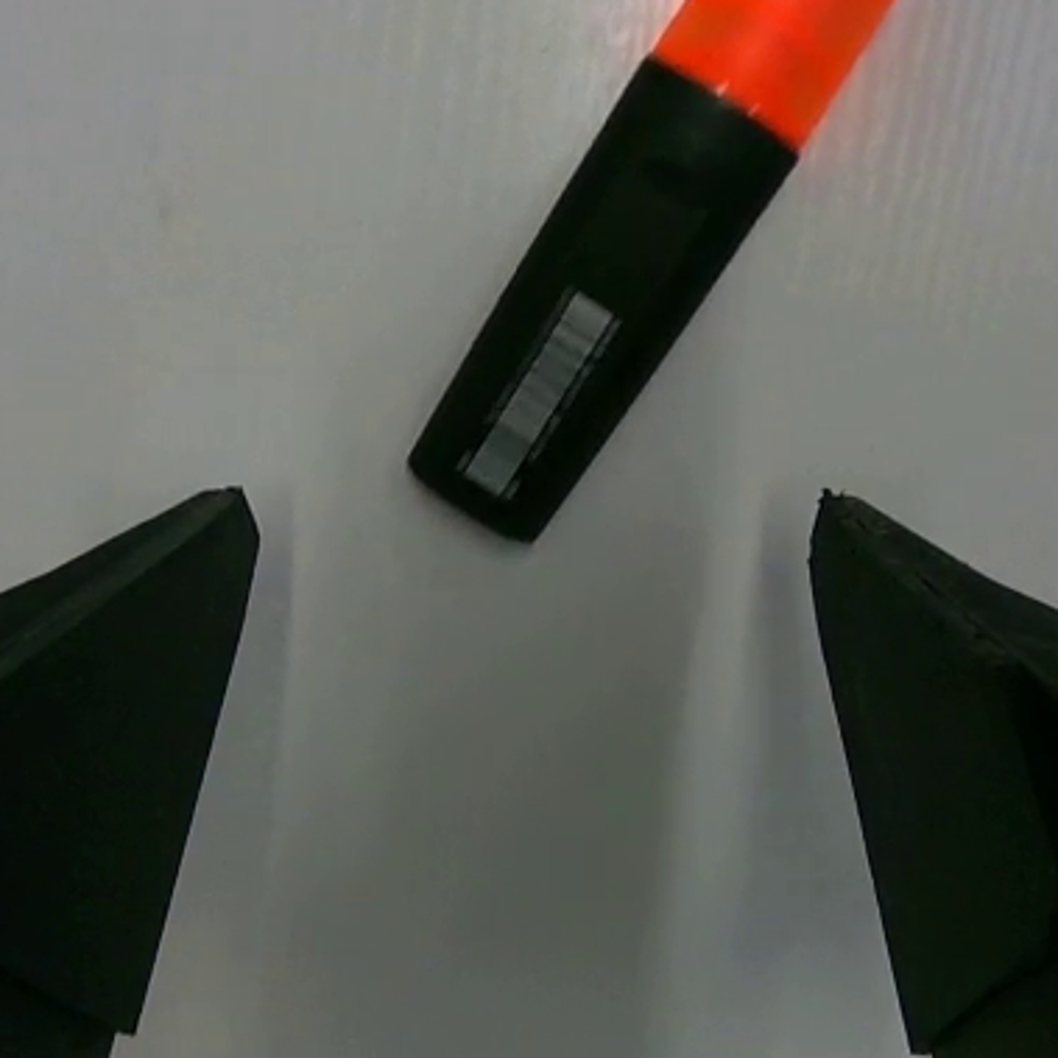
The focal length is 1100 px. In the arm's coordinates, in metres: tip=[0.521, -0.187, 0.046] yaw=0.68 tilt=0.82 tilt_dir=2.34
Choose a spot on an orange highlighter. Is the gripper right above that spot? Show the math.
Orange highlighter: pixel (713, 121)
Going straight down, the gripper lands at: (539, 503)
Error right in the picture ≈ 0.027 m
Error up in the picture ≈ 0.055 m
Picture right, in the arm's axes = (cos(yaw), sin(yaw)) = (cos(0.68), sin(0.68)) = (0.778, 0.629)
Picture up, in the arm's axes = (-sin(yaw), cos(yaw)) = (-0.629, 0.778)
Move = error right * picture right + error up * picture up = 0.027 * (0.778, 0.629) + 0.055 * (-0.629, 0.778) = (-0.014, 0.060) m
New position = tip + move = (0.521, -0.187) + (-0.014, 0.060) = (0.507, -0.127) m
Distance to move = sqrt((-0.014)^2 + 0.060^2) = 0.062 m
Lined up (within 0.02 m)? 0.062 >= 0.02, so no
